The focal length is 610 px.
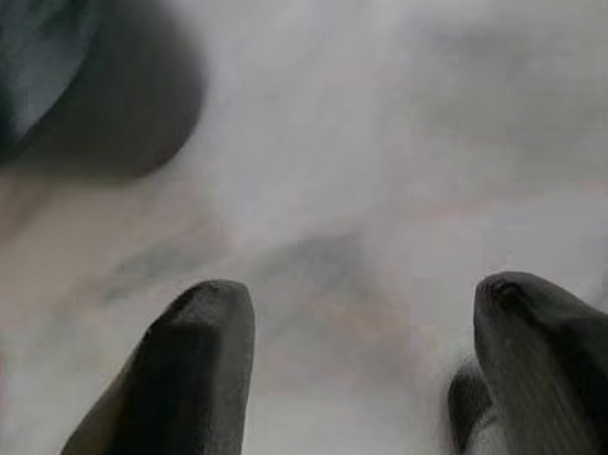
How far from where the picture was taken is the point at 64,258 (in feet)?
2.51

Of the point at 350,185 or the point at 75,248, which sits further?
the point at 75,248

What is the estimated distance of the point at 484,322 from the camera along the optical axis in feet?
0.32

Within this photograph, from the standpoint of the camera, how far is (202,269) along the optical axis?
0.68m

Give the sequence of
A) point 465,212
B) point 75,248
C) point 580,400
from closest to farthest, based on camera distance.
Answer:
point 580,400, point 465,212, point 75,248

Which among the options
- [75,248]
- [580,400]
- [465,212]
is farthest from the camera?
[75,248]

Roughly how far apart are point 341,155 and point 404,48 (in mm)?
131

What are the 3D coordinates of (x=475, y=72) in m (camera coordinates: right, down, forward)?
(0.179, -0.162, 0.633)

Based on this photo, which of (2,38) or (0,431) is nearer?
(2,38)

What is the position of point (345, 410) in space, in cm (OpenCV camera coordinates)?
(4.5, 19.7, 64.2)

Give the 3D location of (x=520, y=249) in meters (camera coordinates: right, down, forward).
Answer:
(0.223, 0.023, 0.617)

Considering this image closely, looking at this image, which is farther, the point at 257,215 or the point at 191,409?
the point at 257,215

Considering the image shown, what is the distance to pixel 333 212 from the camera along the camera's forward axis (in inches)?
25.66

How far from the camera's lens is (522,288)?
0.09 m

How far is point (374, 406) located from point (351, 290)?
4.97 inches

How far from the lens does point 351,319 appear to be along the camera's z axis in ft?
2.11

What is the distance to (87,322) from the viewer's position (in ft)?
2.44

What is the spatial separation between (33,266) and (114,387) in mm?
785

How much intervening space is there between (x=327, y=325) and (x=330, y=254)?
0.253ft

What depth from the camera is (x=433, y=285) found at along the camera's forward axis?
0.63m

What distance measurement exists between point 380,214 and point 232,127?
0.625 ft

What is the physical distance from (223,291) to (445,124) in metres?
0.58

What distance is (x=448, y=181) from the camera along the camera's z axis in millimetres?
632
